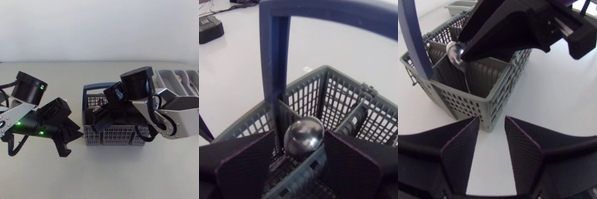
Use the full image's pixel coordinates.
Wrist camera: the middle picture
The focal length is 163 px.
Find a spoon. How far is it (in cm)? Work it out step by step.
Pixel: (302, 135)
Opposite edges: (295, 121), (311, 152)
Span in the image = sqrt((311 - 295)^2 + (152 - 121)^2) = 35 px
Physical span ≈ 3.2 cm
Distance from the camera = focal length * physical span / span in the image = 163 * 3.2 / 35 = 14.9 cm
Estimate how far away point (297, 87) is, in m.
0.168
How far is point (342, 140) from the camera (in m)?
0.090
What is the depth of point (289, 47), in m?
0.444
